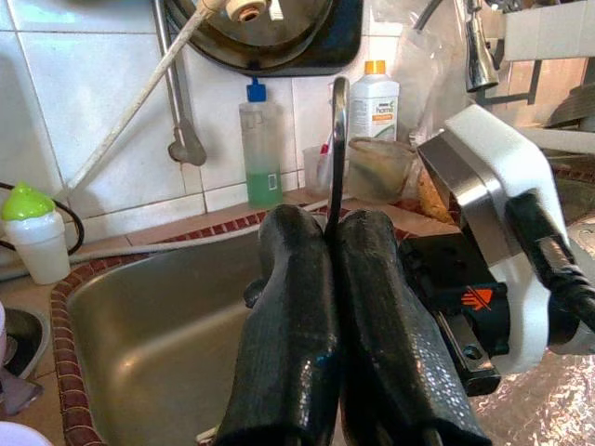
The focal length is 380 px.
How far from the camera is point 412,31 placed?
0.748 metres

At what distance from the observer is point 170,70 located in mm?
526

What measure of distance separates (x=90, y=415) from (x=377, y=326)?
0.967 feet

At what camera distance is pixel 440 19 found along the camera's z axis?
2.358 ft

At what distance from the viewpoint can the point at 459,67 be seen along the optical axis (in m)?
0.748

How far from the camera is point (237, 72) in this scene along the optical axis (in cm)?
58.9

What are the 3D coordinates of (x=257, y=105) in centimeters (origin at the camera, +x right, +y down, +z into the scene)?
(-6.5, -18.8, 59.7)

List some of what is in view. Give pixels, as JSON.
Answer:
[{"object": "spoon", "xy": [337, 149]}]

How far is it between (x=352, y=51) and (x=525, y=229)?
646 millimetres

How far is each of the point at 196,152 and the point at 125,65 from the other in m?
0.153

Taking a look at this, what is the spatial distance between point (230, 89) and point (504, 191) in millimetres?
565

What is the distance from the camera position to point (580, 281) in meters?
0.096

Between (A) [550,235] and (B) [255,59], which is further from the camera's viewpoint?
(B) [255,59]

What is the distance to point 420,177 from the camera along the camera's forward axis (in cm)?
57.0

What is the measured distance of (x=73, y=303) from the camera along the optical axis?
1.383 feet

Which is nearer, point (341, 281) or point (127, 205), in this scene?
point (341, 281)

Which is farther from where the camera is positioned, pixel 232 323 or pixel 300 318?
pixel 232 323

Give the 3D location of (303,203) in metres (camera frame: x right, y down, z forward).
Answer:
(0.009, -0.035, 0.665)
